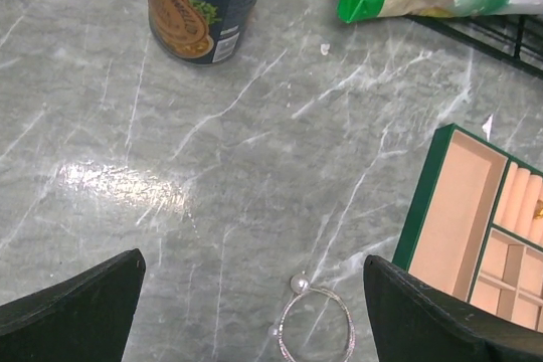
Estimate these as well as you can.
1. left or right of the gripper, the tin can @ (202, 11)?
I'd say left.
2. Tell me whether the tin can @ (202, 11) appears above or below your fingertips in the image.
In the image, the tin can @ (202, 11) is above the fingertips.
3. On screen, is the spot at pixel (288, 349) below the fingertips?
Yes.
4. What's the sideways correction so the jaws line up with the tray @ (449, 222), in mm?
168 mm to the right.
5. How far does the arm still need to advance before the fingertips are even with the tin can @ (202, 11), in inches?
It's 6.1 in.
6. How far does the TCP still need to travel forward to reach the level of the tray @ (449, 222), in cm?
13.9 cm along the approach axis.
